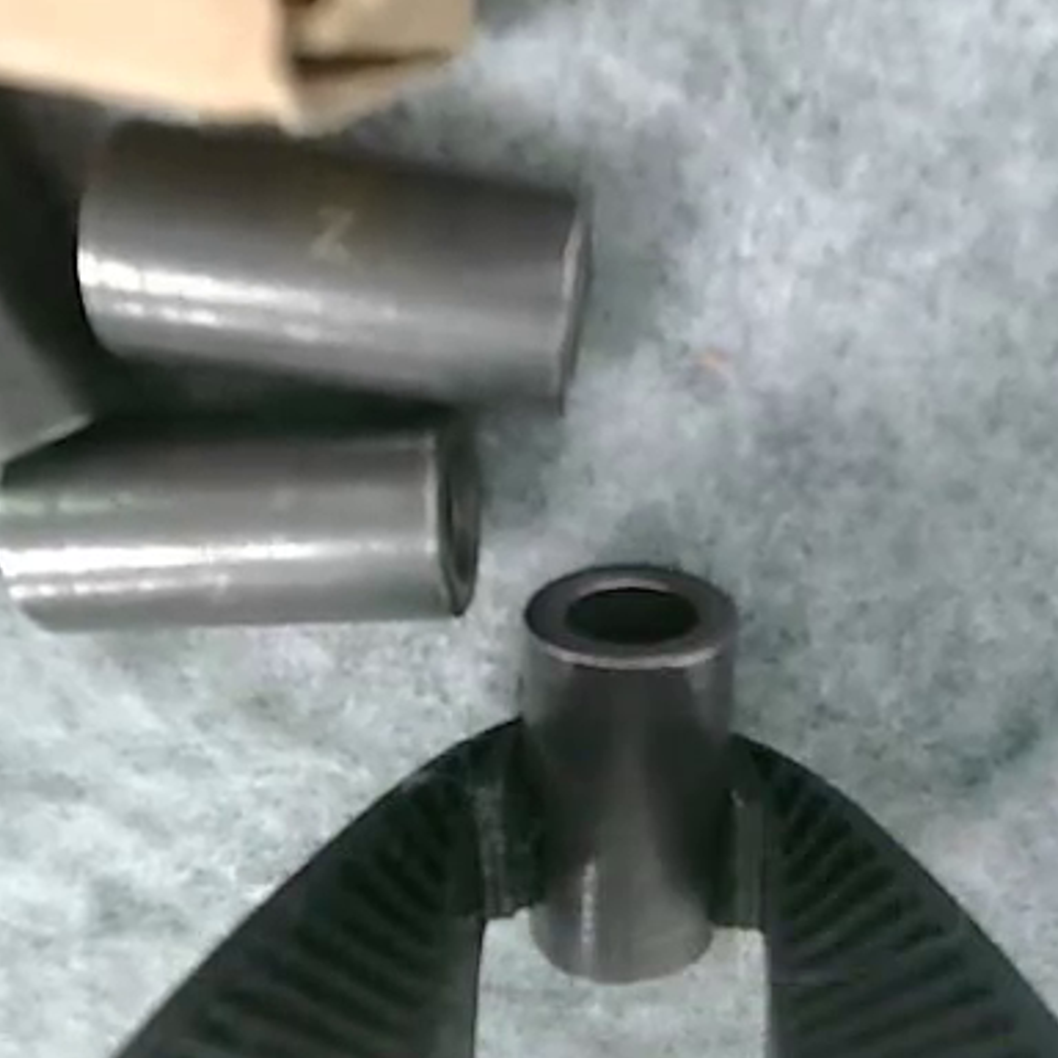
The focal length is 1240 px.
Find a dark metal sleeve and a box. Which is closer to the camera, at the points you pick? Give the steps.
Dark metal sleeve: at (629, 734), depth ≈ 10.1 cm
Box: at (133, 20), depth ≈ 5.6 cm
Compare the depths: 5.6 < 10.1
Closer to the camera: box
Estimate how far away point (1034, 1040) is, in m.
0.085
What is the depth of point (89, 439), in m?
0.097
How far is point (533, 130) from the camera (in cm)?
10.0
